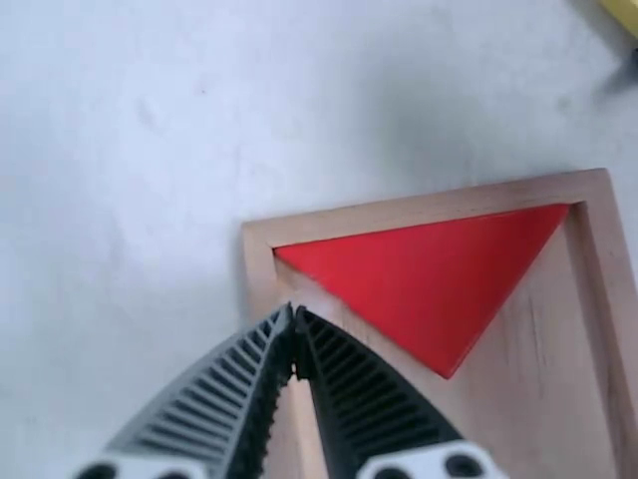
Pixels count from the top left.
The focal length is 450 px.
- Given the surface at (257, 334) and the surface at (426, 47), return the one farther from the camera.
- the surface at (426, 47)
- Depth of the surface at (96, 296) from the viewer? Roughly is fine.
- 0.16 m
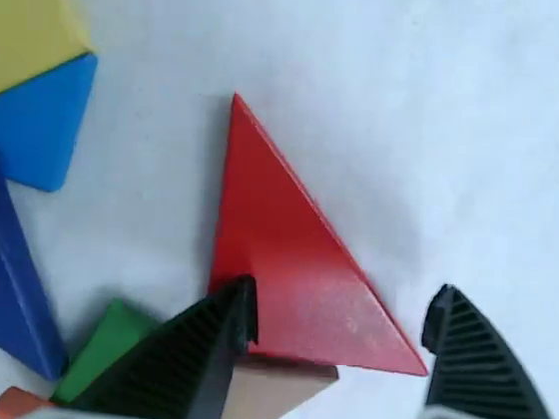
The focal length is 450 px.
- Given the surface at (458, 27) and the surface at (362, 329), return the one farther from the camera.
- the surface at (362, 329)
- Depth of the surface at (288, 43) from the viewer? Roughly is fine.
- 0.12 m
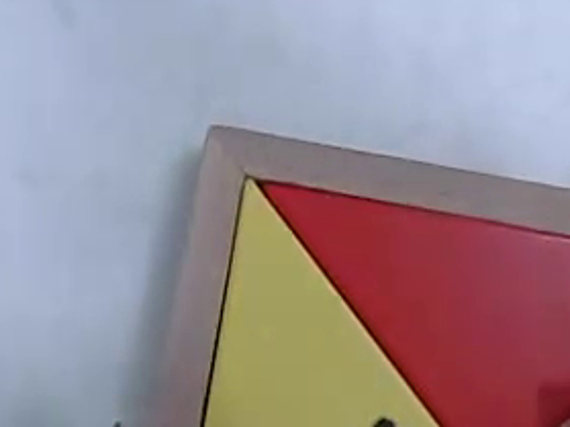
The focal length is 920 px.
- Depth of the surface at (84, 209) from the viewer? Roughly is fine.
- 0.18 m
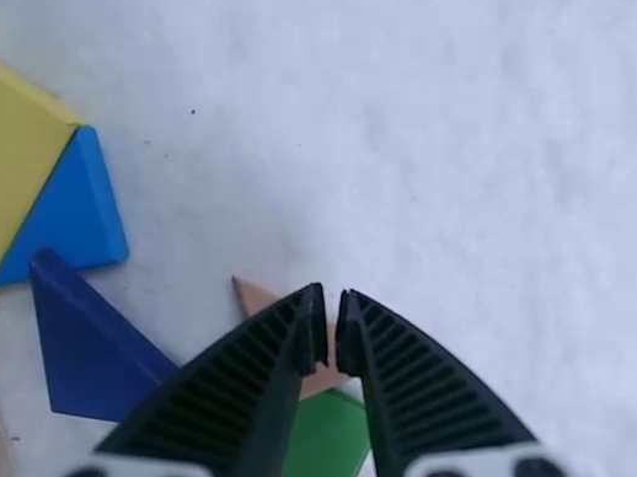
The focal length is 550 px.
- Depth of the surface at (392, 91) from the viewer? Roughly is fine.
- 0.13 m
